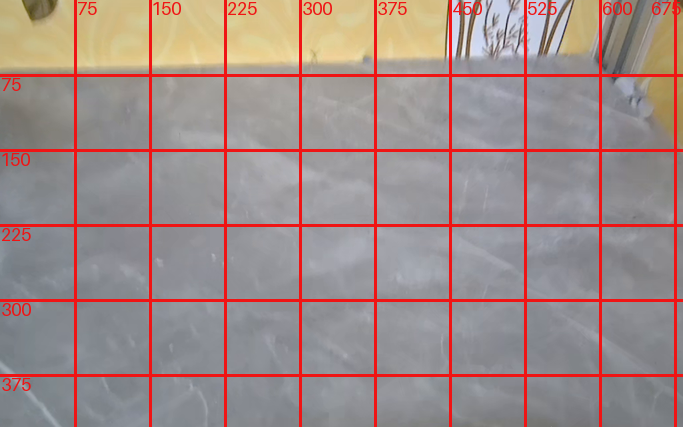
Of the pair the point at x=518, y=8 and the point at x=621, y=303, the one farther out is the point at x=518, y=8.
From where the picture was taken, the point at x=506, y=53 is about 0.486 m away.
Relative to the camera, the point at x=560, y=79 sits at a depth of 0.425 m.
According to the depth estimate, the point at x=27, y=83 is 0.431 m from the camera.
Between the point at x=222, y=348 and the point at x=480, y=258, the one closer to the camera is the point at x=222, y=348.
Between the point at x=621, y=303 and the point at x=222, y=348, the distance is 0.215 m.
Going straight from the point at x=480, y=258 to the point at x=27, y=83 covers 0.397 m.
